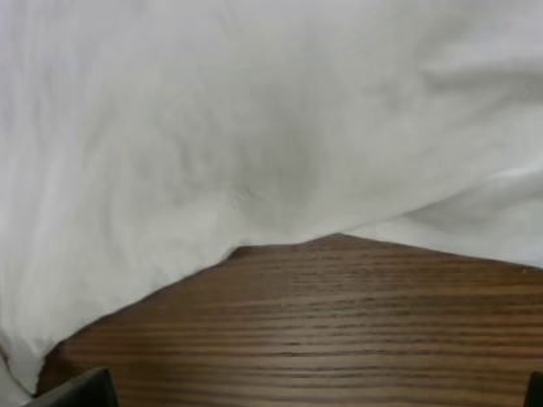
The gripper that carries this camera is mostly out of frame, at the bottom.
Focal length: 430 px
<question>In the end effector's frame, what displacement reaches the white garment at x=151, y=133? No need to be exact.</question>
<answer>8 centimetres left, 3 centimetres up and 12 centimetres forward</answer>
